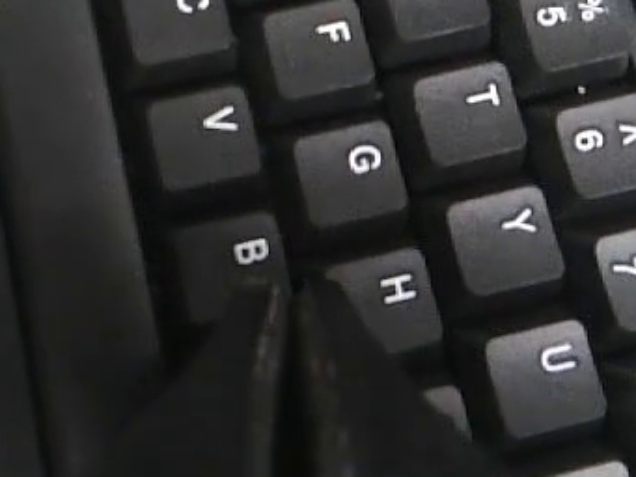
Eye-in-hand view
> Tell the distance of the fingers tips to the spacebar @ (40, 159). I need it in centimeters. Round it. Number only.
5
